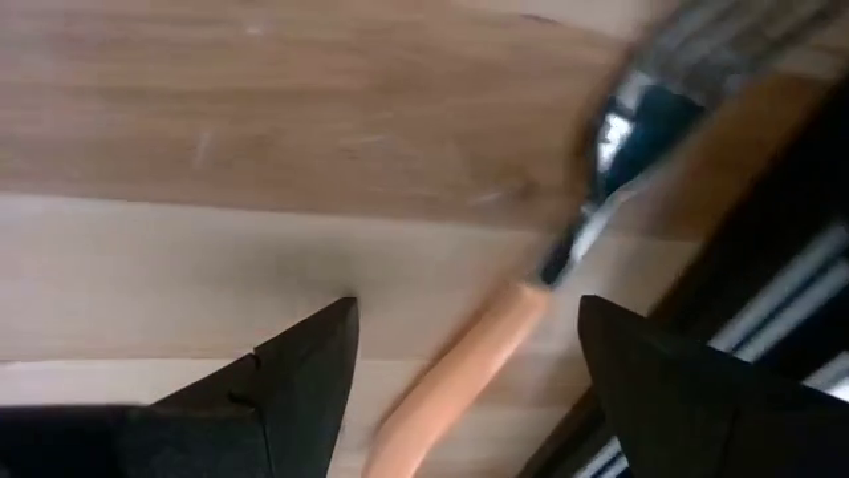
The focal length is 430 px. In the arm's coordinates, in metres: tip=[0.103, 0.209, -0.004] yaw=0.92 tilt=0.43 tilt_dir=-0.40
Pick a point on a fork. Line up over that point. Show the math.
Fork: pixel (537, 306)
Spot straight below the gripper: (468, 290)
Error right in the picture ≈ 0.019 m
Error up in the picture ≈ -0.005 m
Picture right, in the arm's axes = (cos(yaw), sin(yaw)) = (cos(0.92), sin(0.92)) = (0.606, 0.796)
Picture up, in the arm's axes = (-sin(yaw), cos(yaw)) = (-0.796, 0.606)
Move = error right × picture right + error up × picture up = 0.019 × (0.606, 0.796) + (-0.005) × (-0.796, 0.606) = (0.015, 0.012) m
New position = tip + move = (0.103, 0.209) + (0.015, 0.012) = (0.118, 0.221) m
Distance to move = √(0.015² + 0.012²) = 0.019 m
Lined up before the move (within 0.02 m)? 0.019 < 0.02, so yes
